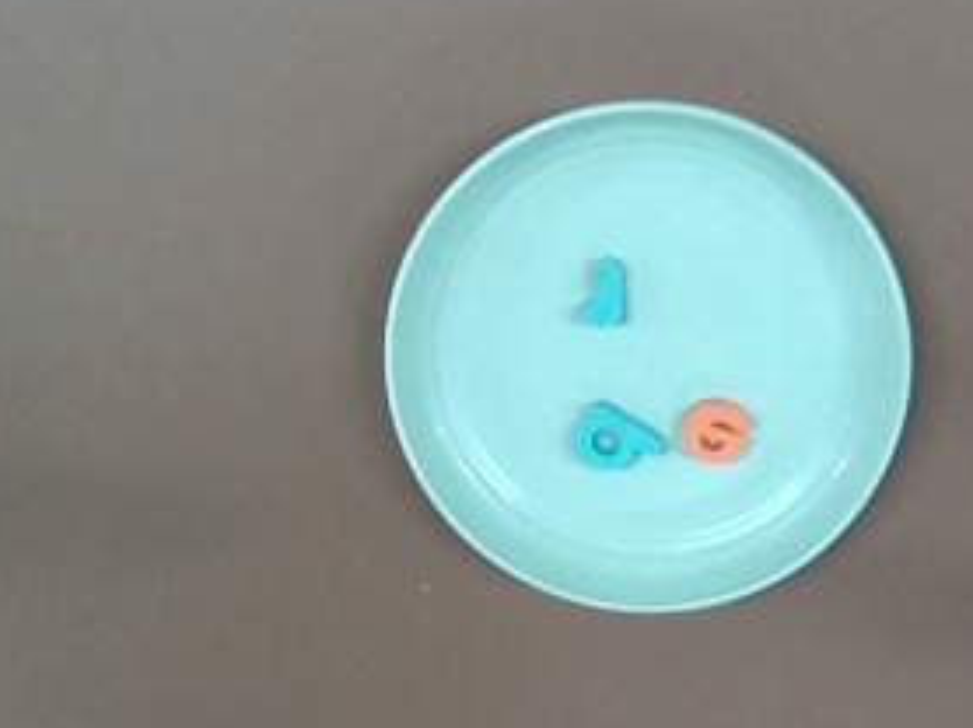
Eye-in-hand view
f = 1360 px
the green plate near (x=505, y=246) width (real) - 19.9 centimeters
